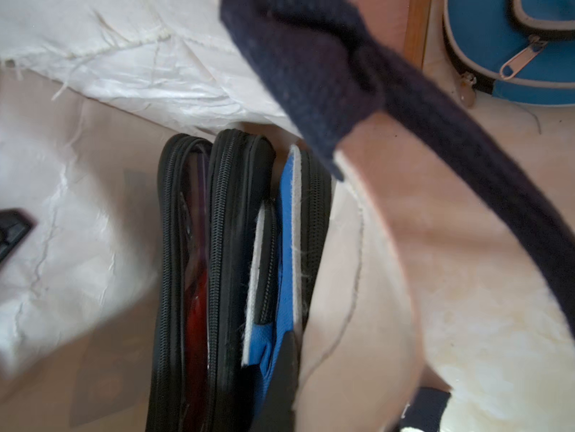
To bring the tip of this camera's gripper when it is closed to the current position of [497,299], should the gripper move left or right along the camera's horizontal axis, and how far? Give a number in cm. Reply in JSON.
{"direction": "right", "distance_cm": 15.8}

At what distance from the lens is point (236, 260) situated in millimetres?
143

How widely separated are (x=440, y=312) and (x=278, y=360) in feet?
0.603

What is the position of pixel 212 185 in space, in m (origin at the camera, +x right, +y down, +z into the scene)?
(-0.043, -0.017, 0.141)

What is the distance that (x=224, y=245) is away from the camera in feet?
0.471

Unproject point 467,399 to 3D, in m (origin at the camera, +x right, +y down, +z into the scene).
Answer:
(0.139, 0.132, 0.185)

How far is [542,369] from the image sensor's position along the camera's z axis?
6.44 inches

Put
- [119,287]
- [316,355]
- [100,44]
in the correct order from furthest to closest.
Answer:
[119,287]
[100,44]
[316,355]

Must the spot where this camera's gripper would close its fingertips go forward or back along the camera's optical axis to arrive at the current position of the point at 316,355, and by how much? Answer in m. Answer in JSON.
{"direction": "back", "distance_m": 0.023}

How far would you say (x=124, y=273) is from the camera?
0.179m

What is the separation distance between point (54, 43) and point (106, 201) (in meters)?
0.083

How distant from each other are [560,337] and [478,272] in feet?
0.187

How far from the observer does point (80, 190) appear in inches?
5.90

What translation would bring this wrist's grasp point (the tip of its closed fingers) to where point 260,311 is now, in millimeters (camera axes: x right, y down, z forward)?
(-19, -1, 34)

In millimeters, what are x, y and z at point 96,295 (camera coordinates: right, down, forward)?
(-129, 49, 169)

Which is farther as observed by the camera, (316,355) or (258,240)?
(258,240)

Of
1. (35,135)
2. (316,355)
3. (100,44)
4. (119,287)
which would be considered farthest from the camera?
(119,287)

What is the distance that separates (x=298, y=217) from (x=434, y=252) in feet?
0.530

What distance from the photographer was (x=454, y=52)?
19.6cm

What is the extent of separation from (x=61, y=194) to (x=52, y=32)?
8.1cm

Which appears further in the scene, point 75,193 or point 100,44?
point 75,193

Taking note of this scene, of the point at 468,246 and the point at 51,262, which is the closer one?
the point at 51,262

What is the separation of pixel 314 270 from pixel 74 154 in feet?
0.498

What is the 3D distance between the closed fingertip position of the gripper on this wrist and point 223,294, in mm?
65

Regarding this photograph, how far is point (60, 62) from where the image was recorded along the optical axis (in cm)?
11.4

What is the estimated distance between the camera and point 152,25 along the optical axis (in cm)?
8.4

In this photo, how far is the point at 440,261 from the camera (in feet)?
0.677
